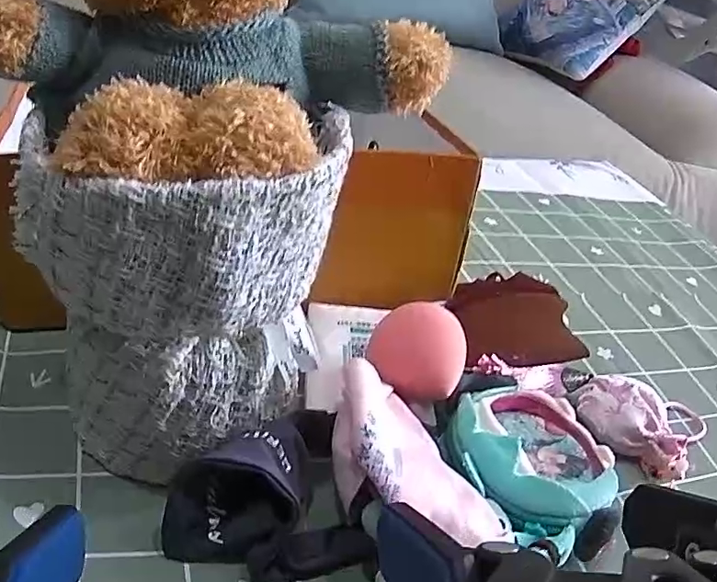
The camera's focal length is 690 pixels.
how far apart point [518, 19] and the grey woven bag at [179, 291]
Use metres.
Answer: It comes to 1.273 m.
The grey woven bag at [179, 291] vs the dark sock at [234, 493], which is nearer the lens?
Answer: Should be the grey woven bag.
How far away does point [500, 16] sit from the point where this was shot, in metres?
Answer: Roughly 1.364 m.
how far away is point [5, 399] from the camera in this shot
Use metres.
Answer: 0.328 m or so.
